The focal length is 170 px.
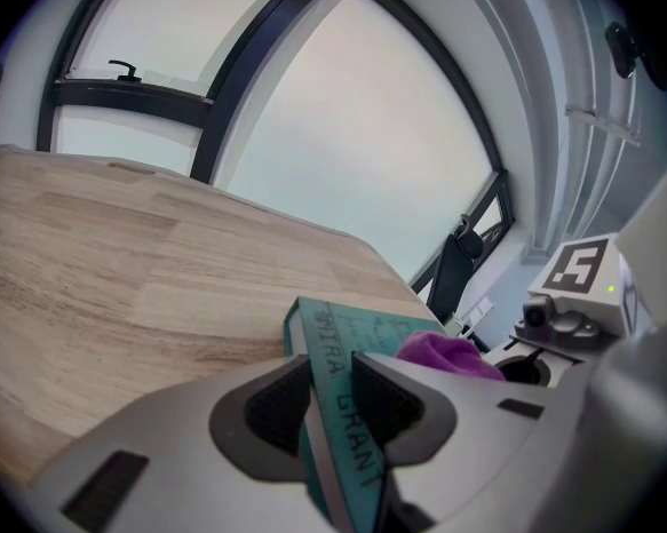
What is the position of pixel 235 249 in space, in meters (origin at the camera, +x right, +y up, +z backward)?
(-0.122, 0.021, -0.196)

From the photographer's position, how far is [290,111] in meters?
0.523

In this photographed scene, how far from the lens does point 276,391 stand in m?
0.070

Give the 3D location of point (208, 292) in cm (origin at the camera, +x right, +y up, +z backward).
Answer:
(-10.9, -2.2, -13.0)

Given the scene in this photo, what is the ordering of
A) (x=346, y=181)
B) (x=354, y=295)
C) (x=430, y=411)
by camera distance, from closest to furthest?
(x=430, y=411) < (x=354, y=295) < (x=346, y=181)

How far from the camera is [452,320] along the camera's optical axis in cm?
60.4

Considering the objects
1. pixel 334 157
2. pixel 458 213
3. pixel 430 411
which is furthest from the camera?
pixel 458 213

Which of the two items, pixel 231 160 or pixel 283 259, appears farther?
pixel 231 160

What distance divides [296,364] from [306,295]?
111 millimetres

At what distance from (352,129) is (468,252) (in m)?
0.825

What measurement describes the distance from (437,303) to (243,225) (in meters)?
0.817

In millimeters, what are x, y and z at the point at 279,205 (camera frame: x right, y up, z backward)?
(-247, 286, -755)

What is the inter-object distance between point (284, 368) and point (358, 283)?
0.758 feet

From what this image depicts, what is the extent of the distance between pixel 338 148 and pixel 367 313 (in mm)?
754

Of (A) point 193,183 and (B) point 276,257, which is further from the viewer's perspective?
(A) point 193,183

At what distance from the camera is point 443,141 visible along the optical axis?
761mm

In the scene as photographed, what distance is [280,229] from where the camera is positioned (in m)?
0.314

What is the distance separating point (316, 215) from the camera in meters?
0.846

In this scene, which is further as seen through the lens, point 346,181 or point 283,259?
point 346,181

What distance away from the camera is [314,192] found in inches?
30.32

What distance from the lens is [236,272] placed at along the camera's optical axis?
16.7cm

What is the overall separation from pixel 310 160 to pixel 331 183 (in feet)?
0.470

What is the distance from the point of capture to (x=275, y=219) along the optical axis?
338 millimetres
